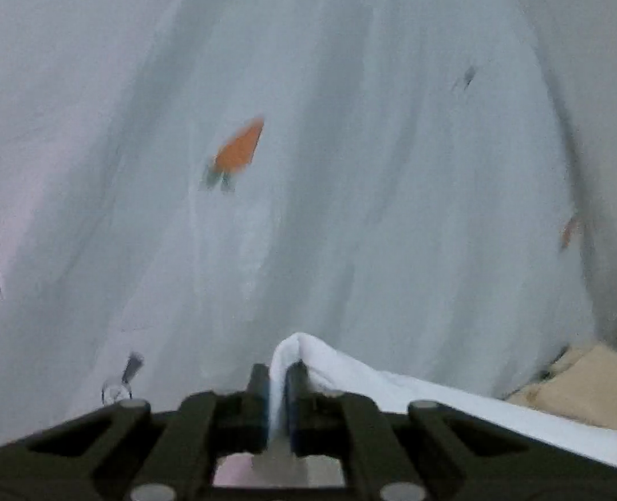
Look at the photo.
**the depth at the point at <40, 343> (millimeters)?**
295 millimeters

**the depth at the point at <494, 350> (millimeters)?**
502 millimeters

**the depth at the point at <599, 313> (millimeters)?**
551 millimeters

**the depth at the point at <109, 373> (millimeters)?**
317 millimeters

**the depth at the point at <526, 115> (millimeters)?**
489 millimeters

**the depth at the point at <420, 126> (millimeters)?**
422 millimeters

